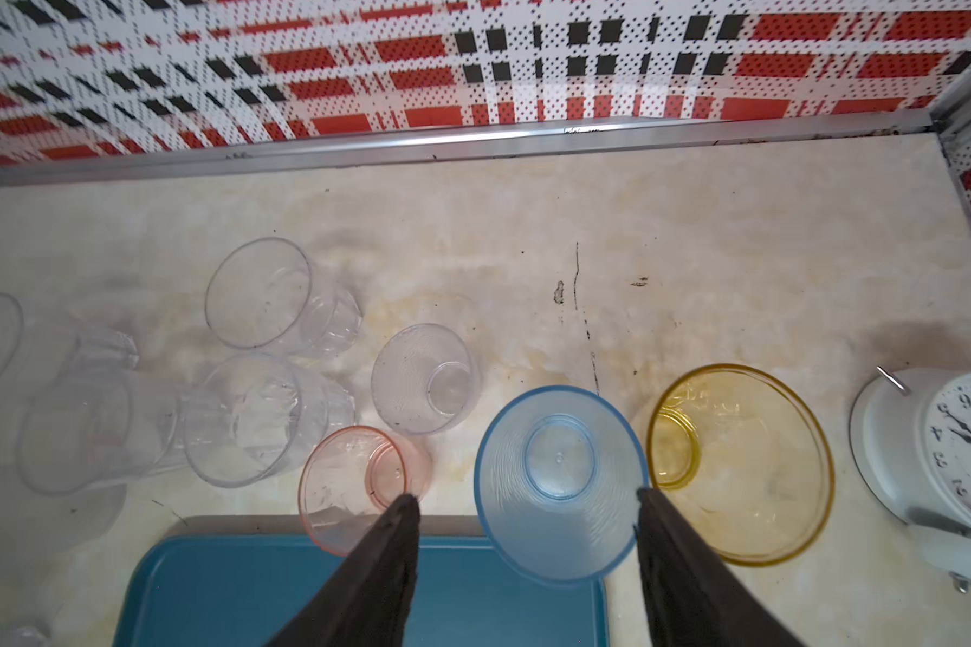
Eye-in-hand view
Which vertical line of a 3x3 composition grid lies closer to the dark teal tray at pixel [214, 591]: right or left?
left
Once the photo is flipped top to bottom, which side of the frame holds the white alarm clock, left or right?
right
